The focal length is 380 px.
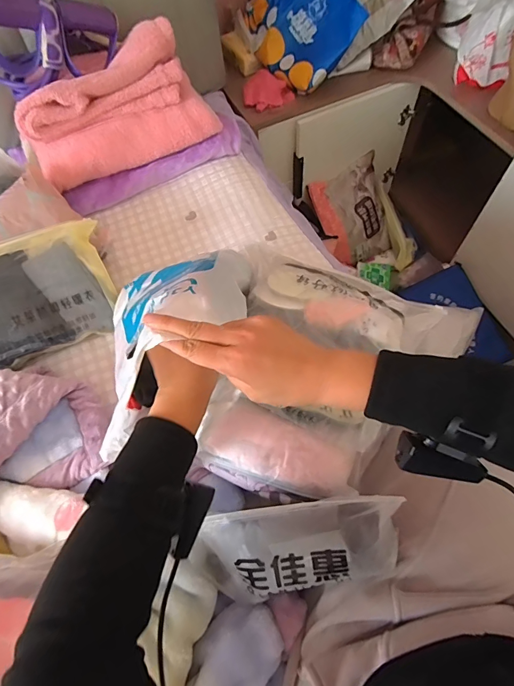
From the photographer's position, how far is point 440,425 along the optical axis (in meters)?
0.304

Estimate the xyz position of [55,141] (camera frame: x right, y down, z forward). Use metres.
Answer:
(-0.375, -0.374, 0.710)

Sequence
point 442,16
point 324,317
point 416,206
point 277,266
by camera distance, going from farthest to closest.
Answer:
point 416,206
point 442,16
point 277,266
point 324,317

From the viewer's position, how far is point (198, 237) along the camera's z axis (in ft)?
2.456

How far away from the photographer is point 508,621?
0.360 m

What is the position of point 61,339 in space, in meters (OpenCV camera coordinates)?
(-0.311, -0.006, 0.609)

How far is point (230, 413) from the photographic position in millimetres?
471

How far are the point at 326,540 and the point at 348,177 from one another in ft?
3.738

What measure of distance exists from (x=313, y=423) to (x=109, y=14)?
0.819m

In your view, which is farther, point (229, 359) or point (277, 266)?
point (277, 266)

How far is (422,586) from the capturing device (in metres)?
0.412

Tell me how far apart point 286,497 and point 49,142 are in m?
0.751

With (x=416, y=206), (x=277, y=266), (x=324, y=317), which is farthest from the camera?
(x=416, y=206)

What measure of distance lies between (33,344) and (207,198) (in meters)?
0.431

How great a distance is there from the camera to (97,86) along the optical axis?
0.694 m

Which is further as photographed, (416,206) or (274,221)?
(416,206)

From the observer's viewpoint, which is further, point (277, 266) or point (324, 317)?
point (277, 266)

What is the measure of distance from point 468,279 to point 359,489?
3.273ft

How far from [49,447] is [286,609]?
0.378 meters

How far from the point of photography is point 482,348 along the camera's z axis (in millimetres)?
1168

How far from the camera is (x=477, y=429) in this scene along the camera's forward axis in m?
0.291

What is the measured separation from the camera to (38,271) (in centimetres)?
60.0

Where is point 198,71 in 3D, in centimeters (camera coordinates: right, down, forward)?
(-14.4, -66.8, 94.2)
